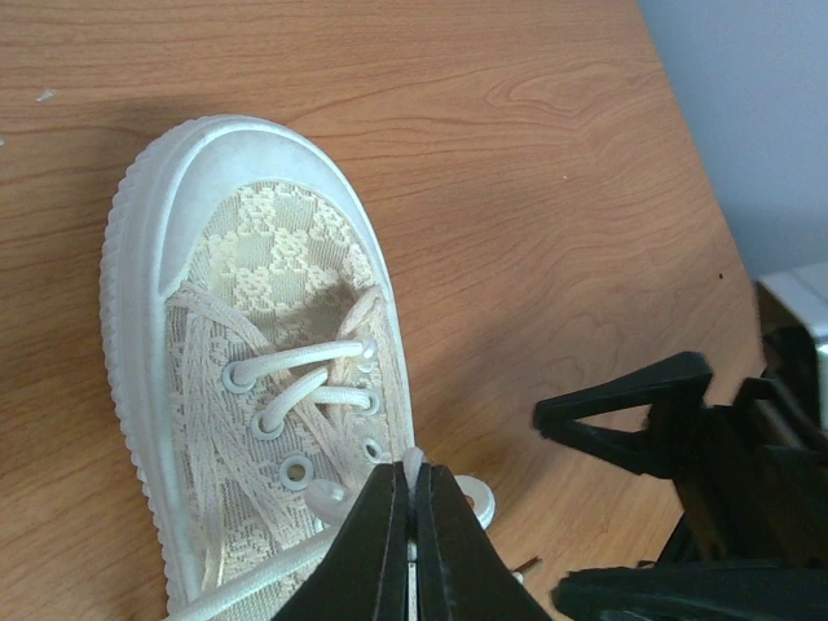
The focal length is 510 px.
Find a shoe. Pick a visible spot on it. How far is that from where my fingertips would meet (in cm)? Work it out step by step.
Where the fingertips would meet: at (413, 495), depth ≈ 9.5 cm
Shoe: at (251, 329), depth ≈ 14.3 cm
Forward = object depth - fingertip depth = 14.3 - 9.5 = 4.8 cm
Right of the fingertips ≈ -4.5 cm
Down from the fingertips ≈ -3.0 cm
Total distance = √(forward² + right² + down²) = √(4.8² + (-4.5)² + (-3.0)²) = 7.2 cm
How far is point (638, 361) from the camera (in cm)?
36.8
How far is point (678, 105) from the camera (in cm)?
54.0
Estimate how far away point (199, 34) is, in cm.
21.2
